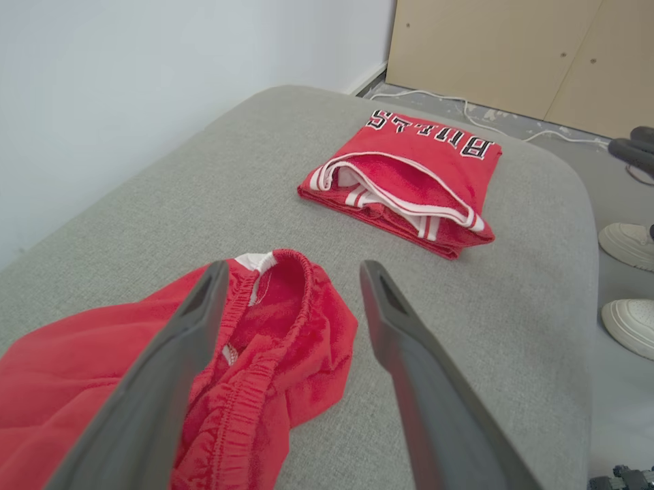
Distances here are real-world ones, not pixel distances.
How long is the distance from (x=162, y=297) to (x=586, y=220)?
1.391ft

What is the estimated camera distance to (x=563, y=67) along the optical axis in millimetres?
1010

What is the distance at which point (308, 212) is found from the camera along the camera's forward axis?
12.21 inches

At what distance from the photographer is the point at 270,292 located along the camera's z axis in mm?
231

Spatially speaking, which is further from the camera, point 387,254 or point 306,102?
point 306,102

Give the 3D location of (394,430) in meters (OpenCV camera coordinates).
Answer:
(0.040, 0.110, 0.203)

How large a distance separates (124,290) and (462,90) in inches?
49.92

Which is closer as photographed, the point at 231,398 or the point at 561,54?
the point at 231,398

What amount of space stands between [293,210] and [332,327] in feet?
0.436

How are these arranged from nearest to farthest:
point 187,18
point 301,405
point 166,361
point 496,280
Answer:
point 166,361
point 301,405
point 496,280
point 187,18

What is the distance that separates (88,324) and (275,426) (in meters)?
0.123

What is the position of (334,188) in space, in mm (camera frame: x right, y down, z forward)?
(7, -52, 309)

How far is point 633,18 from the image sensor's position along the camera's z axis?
0.874m

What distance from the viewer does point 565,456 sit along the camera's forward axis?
0.218 m

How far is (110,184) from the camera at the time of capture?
467mm

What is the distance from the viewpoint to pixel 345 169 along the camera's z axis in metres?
0.302

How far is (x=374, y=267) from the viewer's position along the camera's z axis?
0.325 feet

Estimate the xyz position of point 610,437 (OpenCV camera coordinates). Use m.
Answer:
(0.443, 0.302, 0.549)

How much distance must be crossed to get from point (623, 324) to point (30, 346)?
84.6 centimetres

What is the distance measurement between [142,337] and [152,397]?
13.3 centimetres

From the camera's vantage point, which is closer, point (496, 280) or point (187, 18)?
point (496, 280)

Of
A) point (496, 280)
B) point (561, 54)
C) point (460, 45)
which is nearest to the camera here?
point (496, 280)

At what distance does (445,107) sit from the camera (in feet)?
3.884
